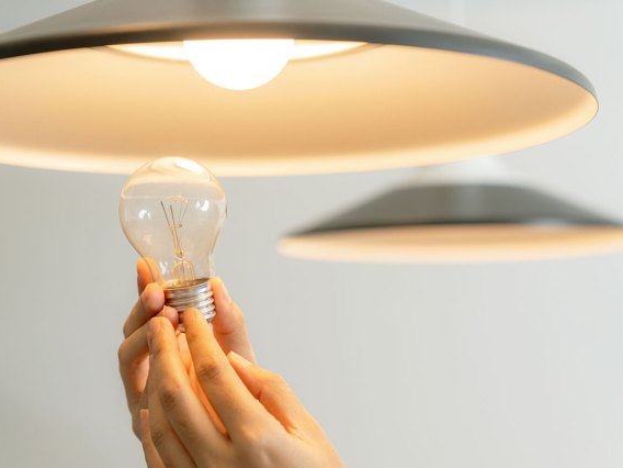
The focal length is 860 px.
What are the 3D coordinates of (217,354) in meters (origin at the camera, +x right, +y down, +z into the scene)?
(-0.07, 0.09, 0.68)

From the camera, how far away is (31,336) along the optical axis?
2.52 meters

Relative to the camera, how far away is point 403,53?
556mm

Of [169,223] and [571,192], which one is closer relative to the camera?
[169,223]

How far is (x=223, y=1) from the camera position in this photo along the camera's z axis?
356 millimetres

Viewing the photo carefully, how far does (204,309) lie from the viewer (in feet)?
2.30

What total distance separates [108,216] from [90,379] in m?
0.48

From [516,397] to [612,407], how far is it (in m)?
0.28

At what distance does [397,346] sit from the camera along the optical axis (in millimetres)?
2481

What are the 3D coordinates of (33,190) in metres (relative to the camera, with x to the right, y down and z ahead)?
(-0.82, -0.13, 2.52)

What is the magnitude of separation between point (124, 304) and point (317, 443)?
189cm

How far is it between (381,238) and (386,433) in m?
1.27

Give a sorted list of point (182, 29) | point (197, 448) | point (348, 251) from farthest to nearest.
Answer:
point (348, 251)
point (197, 448)
point (182, 29)

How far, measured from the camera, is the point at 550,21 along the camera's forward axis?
97.2 inches

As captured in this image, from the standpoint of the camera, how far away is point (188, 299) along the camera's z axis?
0.69 m

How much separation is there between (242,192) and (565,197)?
155 cm

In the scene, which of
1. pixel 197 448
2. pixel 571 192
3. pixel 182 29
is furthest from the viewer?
pixel 571 192

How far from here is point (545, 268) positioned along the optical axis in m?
2.48

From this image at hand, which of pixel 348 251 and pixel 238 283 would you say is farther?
pixel 238 283

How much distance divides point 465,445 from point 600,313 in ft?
1.78

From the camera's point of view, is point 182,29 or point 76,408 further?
point 76,408

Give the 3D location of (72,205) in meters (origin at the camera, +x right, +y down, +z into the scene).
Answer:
(-0.70, -0.08, 2.50)

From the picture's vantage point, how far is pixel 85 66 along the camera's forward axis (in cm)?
57
